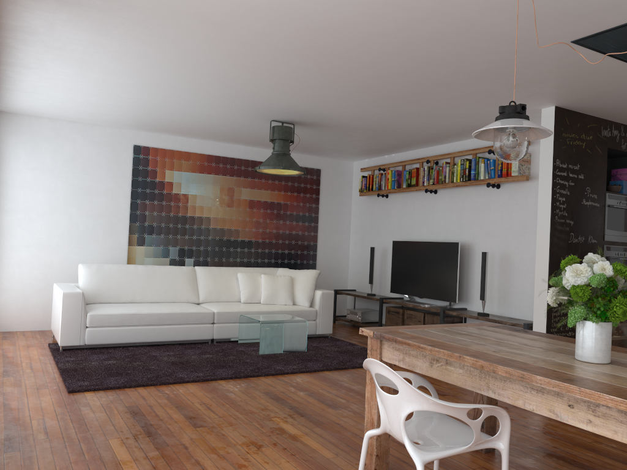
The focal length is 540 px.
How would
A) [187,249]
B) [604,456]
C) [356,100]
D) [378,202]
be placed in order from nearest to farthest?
1. [604,456]
2. [356,100]
3. [187,249]
4. [378,202]

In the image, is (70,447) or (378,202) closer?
(70,447)

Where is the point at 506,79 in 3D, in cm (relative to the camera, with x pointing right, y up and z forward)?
(149, 120, 419)

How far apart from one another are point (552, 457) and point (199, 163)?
558cm

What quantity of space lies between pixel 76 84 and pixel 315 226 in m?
4.16

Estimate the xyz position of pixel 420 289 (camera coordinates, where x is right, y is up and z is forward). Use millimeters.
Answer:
(1344, -685, 6791)

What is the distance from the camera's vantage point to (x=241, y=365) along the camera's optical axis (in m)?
4.98

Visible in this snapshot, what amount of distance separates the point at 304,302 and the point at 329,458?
12.0 feet

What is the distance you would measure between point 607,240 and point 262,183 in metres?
4.46

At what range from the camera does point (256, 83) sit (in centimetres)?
462

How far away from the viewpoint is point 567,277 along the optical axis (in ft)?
7.30

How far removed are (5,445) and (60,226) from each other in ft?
13.2

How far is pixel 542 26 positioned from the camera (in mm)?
3197

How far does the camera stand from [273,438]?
10.5 feet

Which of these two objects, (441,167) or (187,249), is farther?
(187,249)

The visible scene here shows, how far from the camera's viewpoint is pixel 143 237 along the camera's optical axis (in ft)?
22.8

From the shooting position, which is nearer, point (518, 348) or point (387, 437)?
point (518, 348)

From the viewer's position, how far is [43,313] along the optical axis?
640 centimetres

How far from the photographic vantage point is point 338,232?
8460 millimetres

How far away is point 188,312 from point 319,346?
151cm

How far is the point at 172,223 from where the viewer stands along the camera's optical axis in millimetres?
7148

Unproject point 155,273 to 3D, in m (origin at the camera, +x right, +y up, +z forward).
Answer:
(-1.83, -0.45, 6.29)

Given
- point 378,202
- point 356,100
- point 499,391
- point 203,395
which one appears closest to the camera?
point 499,391
